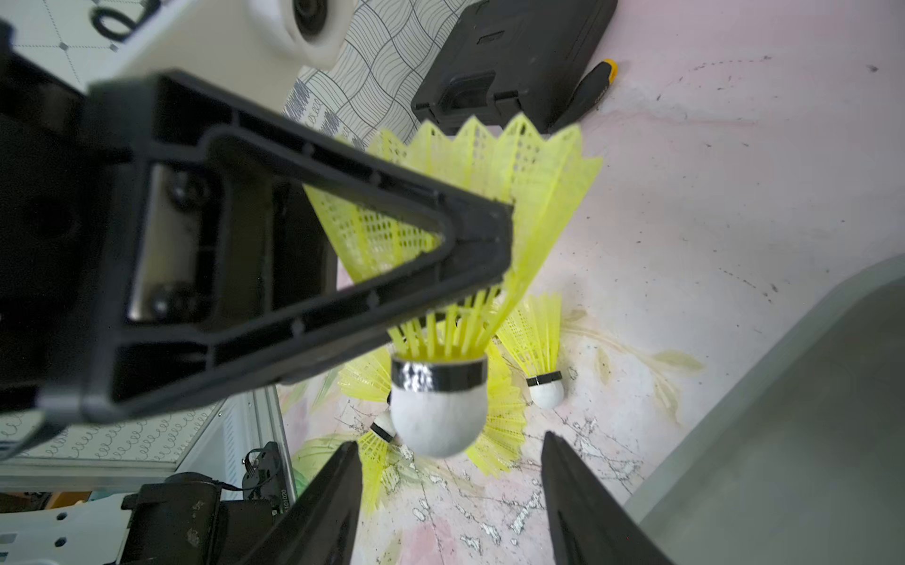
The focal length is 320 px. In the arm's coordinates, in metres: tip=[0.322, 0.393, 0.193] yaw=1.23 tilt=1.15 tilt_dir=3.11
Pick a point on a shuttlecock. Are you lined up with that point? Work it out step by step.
Shuttlecock: pixel (529, 330)
Where the gripper would land, going straight down: (450, 456)
Offset right in the image ~ -0.015 m (measured in the arm's xy plane; from this camera angle, the point appears right of the landing spot)
Offset up in the image ~ 0.092 m
Image right, in the arm's axes = (cos(yaw), sin(yaw)) = (cos(1.23), sin(1.23)) = (0.334, 0.942)
Image up, in the arm's axes = (-sin(yaw), cos(yaw)) = (-0.942, 0.334)
Move = offset right * image right + offset up * image up = -0.015 * (0.334, 0.942) + 0.092 * (-0.942, 0.334) = (-0.092, 0.017) m
Target = tip + move = (0.322, 0.393) + (-0.092, 0.017) = (0.230, 0.410) m
Distance to move = sqrt((-0.092)**2 + 0.017**2) = 0.094 m
Lined up (within 0.02 m)? 0.094 >= 0.02, so no
